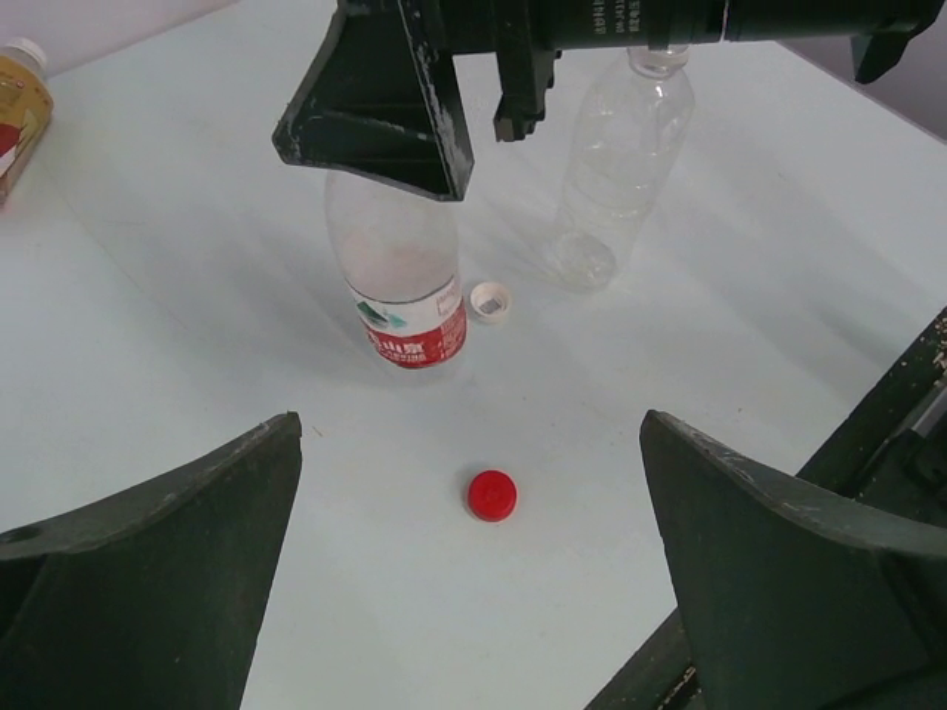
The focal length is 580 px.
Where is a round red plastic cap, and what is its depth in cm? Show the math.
Pixel: (491, 494)
Endpoints: (491, 469), (491, 522)
Apparent size = 522 − 469 = 53 px
Actual size ≈ 3.4 cm
Distance from the camera = focal length × actual size ÷ apparent size = 580 × 3.4 ÷ 53 = 37.2 cm
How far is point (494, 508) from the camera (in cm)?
37.0
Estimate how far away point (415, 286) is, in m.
0.308
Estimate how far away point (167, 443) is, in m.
0.389
